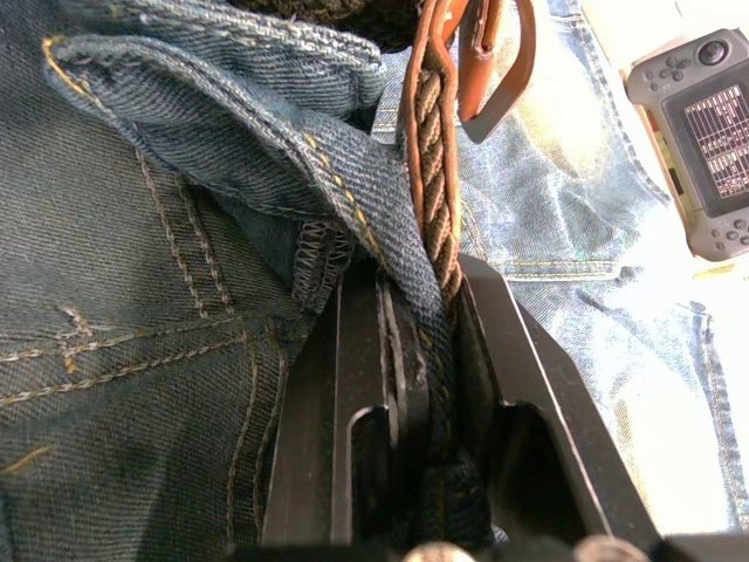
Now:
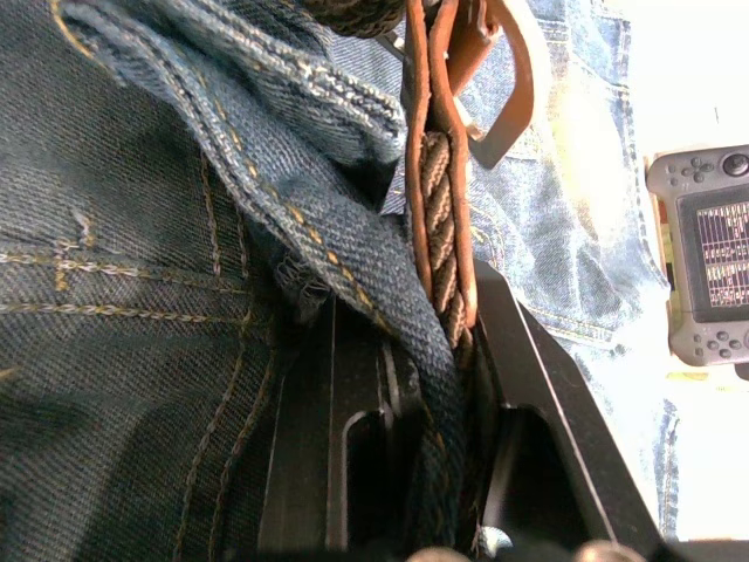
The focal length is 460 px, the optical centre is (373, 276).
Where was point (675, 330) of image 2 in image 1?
[692, 231]
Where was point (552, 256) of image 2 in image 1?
[534, 206]
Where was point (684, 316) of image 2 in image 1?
[697, 215]
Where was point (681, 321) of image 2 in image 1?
[695, 220]
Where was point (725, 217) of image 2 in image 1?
[713, 107]
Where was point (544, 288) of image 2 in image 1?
[533, 238]
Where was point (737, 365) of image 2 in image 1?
out of view
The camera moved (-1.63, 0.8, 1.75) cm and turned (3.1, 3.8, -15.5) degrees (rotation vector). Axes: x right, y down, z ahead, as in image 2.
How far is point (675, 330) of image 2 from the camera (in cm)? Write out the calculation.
In image 1: (692, 231)
Lens distortion: small
Corrected for the turn = (692, 231) rotated by (-3.1, -3.8, 15.5) degrees = (646, 336)
Disparity in x = 646 - 675 = -29 px
Pixels from centre = 646 - 373 = 273 px
Depth = (focal length * move right - pixels from centre * move ahead) / disparity = (460 * (-1.63) - 273 * 1.75) / (-29) = (-749.8 - 477.75) / (-29) = -1227.55 / (-29) = 42.3 cm
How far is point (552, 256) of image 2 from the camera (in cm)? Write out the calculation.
In image 1: (534, 206)
Lens distortion: small
Corrected for the turn = (534, 206) rotated by (-3.1, -3.8, 15.5) degrees = (509, 272)
Disparity in x = 509 - 552 = -43 px
Pixels from centre = 509 - 373 = 136 px
Depth = (focal length * move right - pixels from centre * move ahead) / disparity = (460 * (-1.63) - 136 * 1.75) / (-43) = (-749.8 - 238) / (-43) = -987.8 / (-43) = 23.0 cm
